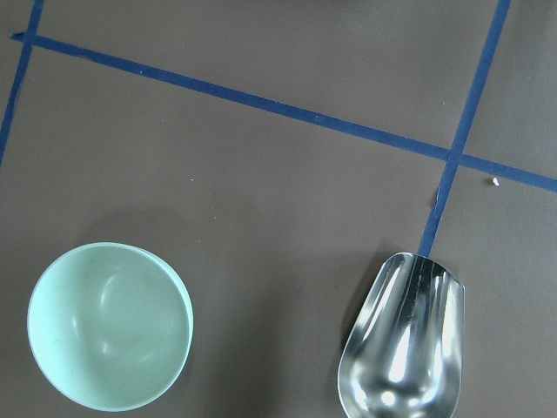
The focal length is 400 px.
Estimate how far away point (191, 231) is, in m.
0.36
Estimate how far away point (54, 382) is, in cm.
33.2
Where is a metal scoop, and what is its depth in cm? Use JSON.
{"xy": [401, 361], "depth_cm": 32.9}
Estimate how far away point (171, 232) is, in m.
0.37
